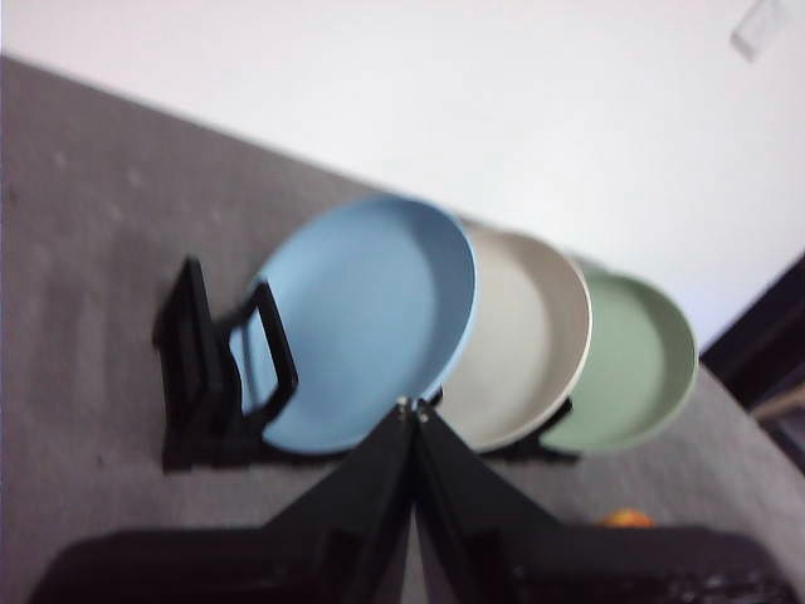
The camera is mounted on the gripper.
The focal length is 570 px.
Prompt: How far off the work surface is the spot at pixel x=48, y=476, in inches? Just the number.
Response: 0.0

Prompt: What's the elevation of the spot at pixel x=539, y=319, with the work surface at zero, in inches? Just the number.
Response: 5.4

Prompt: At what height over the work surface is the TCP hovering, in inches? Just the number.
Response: 9.0

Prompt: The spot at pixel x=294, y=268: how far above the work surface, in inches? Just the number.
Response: 2.6

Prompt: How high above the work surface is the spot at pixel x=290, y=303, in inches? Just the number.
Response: 2.0

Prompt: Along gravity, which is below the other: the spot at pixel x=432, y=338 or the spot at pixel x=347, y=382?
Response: spot at pixel x=347, y=382

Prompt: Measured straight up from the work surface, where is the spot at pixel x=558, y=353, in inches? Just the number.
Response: 5.3

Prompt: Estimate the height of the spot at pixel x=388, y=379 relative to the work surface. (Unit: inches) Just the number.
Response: 3.5

